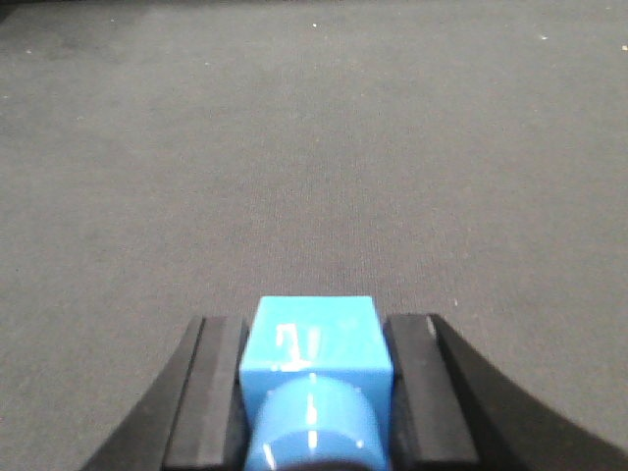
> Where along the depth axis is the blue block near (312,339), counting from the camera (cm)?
Approximately 10.3 cm.
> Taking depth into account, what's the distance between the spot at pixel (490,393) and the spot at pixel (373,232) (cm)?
Approximately 33.5 cm.
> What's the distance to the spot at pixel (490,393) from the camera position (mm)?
Approximately 84 mm.
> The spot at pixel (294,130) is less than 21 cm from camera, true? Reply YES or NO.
NO.
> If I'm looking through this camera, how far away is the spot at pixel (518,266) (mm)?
Approximately 386 mm.
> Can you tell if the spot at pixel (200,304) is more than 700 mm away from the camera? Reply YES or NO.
NO.
